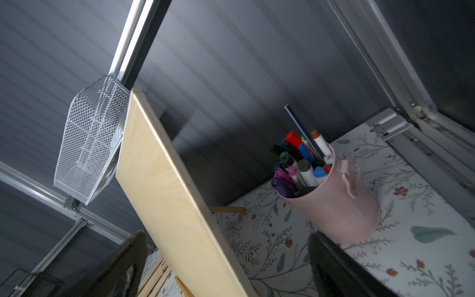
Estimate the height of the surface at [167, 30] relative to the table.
Approx. 390 millimeters.
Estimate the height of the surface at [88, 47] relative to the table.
Approx. 518 millimeters.
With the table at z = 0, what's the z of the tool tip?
Approx. 208 millimeters.
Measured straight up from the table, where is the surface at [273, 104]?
Approx. 140 millimeters.
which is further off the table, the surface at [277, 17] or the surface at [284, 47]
The surface at [277, 17].
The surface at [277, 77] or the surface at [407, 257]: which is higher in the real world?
The surface at [277, 77].
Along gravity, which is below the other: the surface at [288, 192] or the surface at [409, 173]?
The surface at [409, 173].
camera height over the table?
Approx. 267 millimeters.
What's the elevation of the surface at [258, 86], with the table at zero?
Approx. 191 millimeters.
